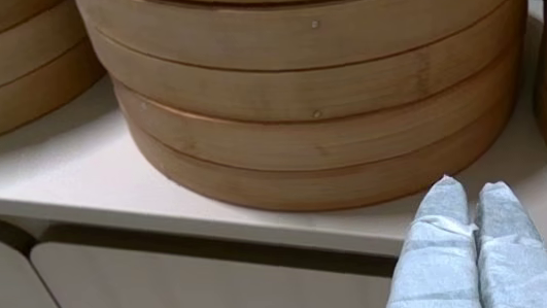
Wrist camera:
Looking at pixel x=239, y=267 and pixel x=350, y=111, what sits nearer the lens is pixel x=350, y=111.
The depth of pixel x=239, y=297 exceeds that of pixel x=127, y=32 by three inches.
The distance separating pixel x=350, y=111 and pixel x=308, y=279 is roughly five inches.
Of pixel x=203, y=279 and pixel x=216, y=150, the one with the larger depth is pixel x=203, y=279.
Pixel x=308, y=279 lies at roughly sixteen inches from the camera.
